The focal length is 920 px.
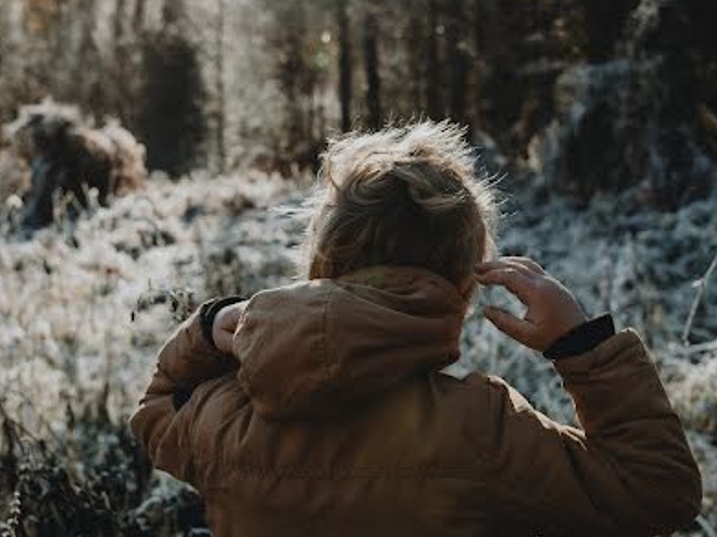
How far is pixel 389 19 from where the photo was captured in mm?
12169

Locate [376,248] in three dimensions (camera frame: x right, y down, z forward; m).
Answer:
(0.03, -0.03, 1.38)

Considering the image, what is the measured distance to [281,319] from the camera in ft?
4.02

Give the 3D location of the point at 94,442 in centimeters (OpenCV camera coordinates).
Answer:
(-78, 51, 270)

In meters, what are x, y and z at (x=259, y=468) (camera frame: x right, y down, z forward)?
(-0.14, 0.28, 1.31)

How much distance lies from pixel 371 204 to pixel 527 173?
6.38 meters

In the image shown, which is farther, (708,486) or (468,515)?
(708,486)

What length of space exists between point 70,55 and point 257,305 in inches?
467

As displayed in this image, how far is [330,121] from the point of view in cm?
1398

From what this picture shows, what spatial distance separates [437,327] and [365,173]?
0.91 feet

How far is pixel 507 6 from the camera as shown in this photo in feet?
33.6

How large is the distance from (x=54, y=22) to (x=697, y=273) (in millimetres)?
11297

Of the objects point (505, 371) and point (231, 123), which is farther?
point (231, 123)

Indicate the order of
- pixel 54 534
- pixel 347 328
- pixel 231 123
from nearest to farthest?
pixel 347 328, pixel 54 534, pixel 231 123

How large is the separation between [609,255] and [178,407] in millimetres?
4021

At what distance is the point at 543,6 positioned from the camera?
9.74 meters

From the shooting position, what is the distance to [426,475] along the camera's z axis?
1.26 m

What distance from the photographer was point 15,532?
1.68m

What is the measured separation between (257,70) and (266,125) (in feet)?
3.09

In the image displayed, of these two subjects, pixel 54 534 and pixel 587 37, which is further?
pixel 587 37

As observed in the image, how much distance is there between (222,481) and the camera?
1371mm

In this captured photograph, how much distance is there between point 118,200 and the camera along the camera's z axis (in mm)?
7872

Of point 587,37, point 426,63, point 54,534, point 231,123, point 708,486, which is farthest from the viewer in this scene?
point 231,123
